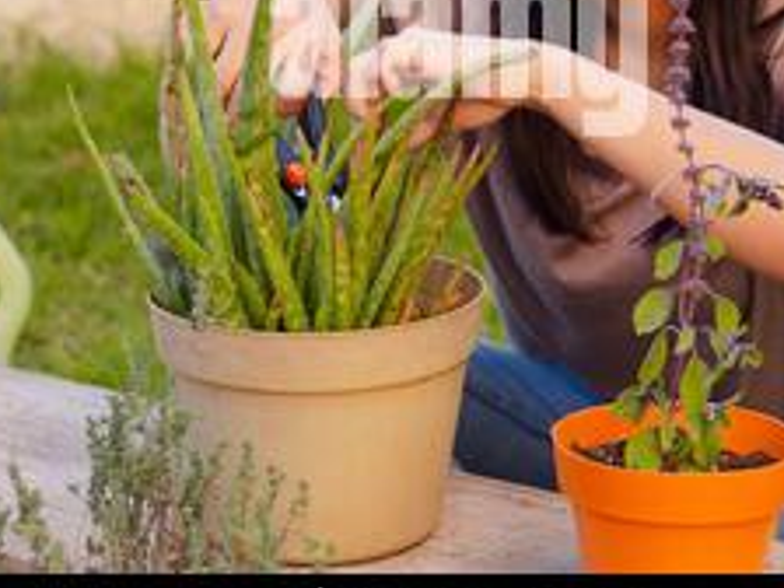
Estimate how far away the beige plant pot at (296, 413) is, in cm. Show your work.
Opposite edges: (150, 319), (482, 319)
Real size ≈ 24.2 cm
Size in the image = 482 - 150 = 332 px
Focal length ≈ 2260 px
Distance from the camera = focal length · real size / size in the image = 2260 · 24.2 / 332 = 164.7 cm
